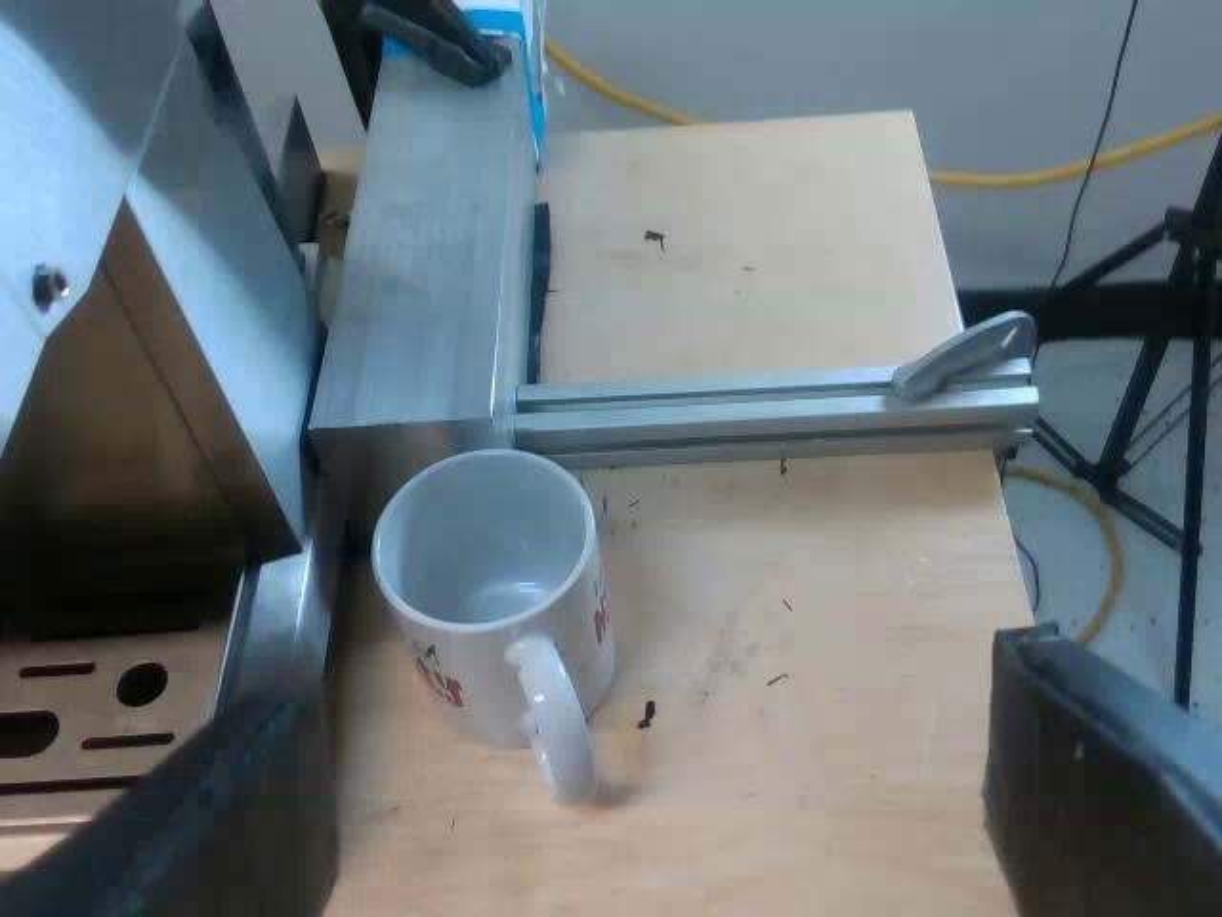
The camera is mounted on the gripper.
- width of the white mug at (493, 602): 75 mm
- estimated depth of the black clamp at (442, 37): 639 mm
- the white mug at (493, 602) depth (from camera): 478 mm
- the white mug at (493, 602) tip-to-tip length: 119 mm
